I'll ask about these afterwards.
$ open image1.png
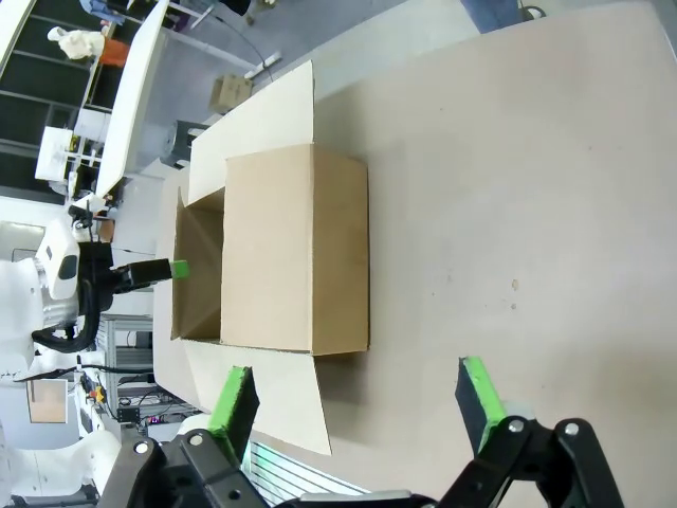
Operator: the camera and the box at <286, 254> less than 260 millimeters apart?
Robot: no
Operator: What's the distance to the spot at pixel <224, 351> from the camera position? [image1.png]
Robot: About 527 millimeters from the camera.
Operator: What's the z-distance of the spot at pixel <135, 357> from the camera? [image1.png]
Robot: It's roughly 2069 millimeters from the lens.
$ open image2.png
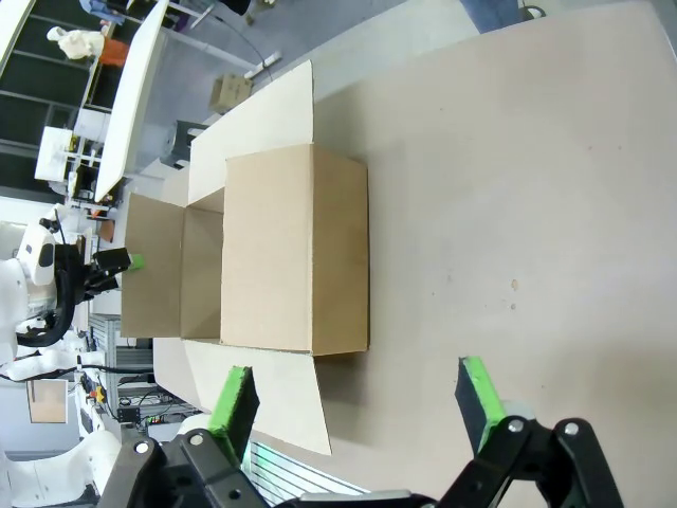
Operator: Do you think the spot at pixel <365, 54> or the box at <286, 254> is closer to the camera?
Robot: That's the box at <286, 254>.
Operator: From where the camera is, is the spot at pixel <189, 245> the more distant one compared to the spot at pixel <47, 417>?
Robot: no
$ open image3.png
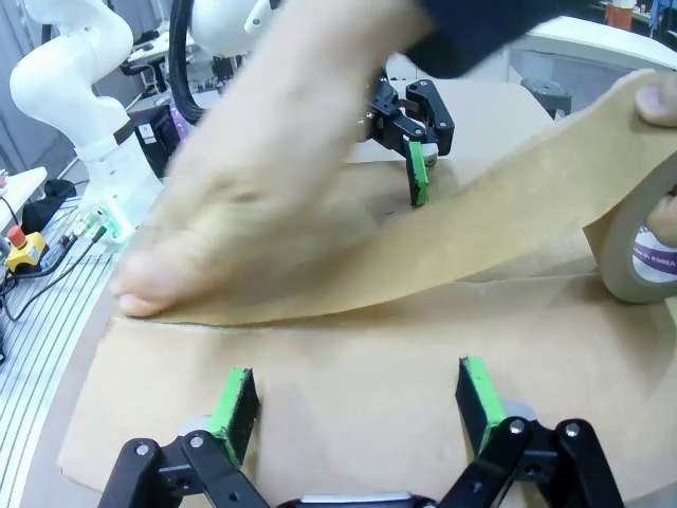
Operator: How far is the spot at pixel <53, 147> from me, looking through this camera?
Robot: Estimated at 2419 millimeters.
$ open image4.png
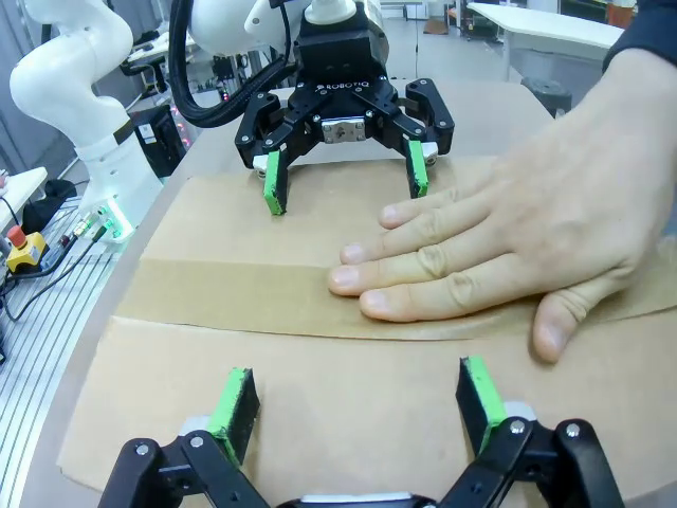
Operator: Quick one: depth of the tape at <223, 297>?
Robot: I'd estimate 202 millimeters.
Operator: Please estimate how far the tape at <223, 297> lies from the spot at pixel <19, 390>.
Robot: That's roughly 537 millimeters.
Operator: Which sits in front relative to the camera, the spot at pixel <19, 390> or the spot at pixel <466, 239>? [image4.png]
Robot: That's the spot at pixel <466, 239>.
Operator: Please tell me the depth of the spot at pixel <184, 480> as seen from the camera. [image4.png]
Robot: Around 103 millimeters.
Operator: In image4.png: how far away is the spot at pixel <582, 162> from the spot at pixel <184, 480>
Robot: About 202 millimeters apart.
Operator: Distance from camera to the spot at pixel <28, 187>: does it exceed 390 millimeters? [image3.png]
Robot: yes
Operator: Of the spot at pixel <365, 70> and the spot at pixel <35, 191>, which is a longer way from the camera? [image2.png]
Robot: The farther one is the spot at pixel <35, 191>.
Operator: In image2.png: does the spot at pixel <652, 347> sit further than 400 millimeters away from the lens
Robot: no
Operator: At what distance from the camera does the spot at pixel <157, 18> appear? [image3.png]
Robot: Estimated at 3766 millimeters.
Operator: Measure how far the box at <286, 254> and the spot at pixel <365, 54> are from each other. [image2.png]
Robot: ~1606 millimeters
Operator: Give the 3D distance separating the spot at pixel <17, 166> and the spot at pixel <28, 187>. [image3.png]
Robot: ~2203 millimeters
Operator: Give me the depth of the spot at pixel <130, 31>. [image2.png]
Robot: The camera is 4475 millimeters from the spot at pixel <130, 31>.
